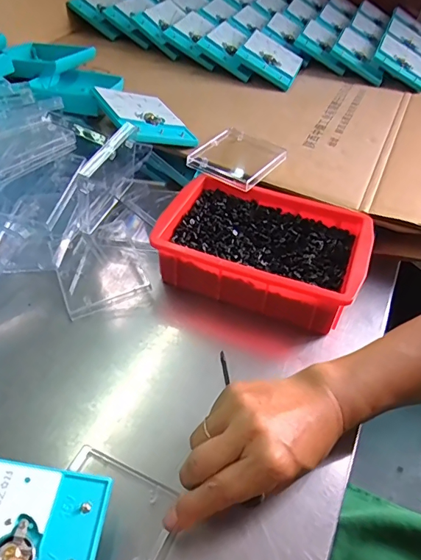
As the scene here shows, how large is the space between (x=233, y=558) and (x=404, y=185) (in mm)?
426

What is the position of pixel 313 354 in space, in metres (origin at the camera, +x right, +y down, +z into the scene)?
(0.097, 0.070, 0.402)

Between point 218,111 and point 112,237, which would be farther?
point 218,111

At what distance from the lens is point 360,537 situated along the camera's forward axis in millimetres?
473

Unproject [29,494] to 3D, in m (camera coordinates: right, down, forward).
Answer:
(-0.108, 0.127, 0.253)

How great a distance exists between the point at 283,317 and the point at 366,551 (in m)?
0.276

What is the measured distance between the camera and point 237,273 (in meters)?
0.396

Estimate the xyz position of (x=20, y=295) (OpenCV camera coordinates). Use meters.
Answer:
(-0.193, 0.015, 0.434)

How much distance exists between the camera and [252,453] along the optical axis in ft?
0.864

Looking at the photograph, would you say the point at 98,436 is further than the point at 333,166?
No

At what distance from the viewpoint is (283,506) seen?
30.6 centimetres

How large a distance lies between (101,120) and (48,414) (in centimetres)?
37.1

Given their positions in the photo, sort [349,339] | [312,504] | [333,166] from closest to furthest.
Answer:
[312,504]
[349,339]
[333,166]

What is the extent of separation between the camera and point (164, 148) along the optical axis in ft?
1.706

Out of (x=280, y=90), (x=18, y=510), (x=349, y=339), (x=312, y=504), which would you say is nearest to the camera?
(x=18, y=510)

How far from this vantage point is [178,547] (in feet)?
0.947

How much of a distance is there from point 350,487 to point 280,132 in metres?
0.468

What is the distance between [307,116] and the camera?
0.607 meters

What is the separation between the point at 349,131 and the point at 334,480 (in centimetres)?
45.2

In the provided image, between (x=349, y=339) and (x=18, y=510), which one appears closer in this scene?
(x=18, y=510)

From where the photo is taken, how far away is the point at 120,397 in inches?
14.20

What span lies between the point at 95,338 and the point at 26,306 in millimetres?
83

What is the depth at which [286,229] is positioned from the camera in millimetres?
463
